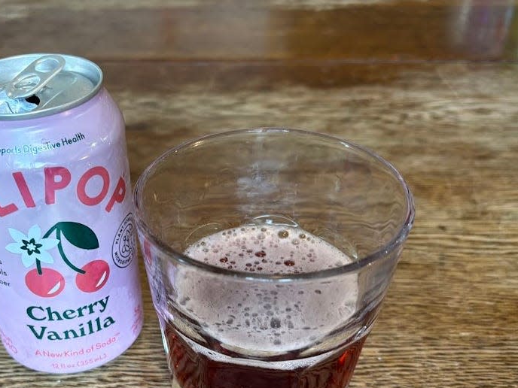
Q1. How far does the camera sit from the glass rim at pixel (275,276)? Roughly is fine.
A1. 29 centimetres.

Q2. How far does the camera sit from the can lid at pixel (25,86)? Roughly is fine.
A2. 33 centimetres.

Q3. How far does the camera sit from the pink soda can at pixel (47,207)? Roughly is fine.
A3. 32 centimetres.

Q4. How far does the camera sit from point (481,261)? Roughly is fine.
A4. 41 centimetres.

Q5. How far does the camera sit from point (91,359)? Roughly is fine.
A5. 36 centimetres.

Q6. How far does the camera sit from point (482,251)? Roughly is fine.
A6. 42 centimetres.

